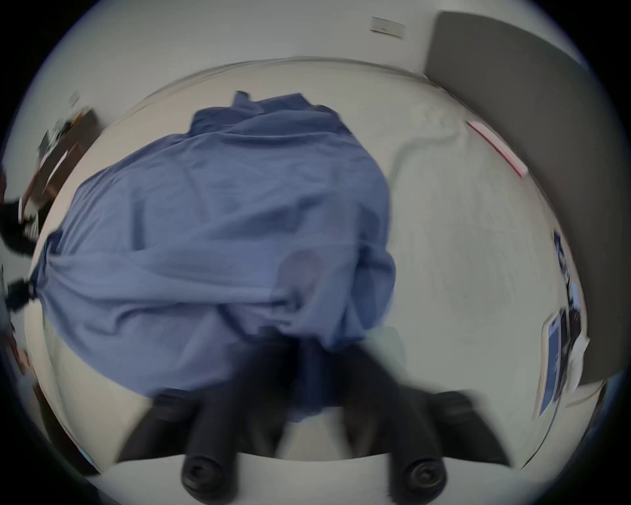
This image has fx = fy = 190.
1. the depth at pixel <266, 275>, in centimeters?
12.4 cm.
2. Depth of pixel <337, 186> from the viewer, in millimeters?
155 mm.
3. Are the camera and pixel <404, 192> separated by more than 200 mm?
Nope.
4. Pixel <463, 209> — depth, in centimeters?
16.3 cm.
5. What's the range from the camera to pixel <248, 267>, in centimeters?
12.7 cm.
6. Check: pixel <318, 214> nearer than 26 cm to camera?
Yep.
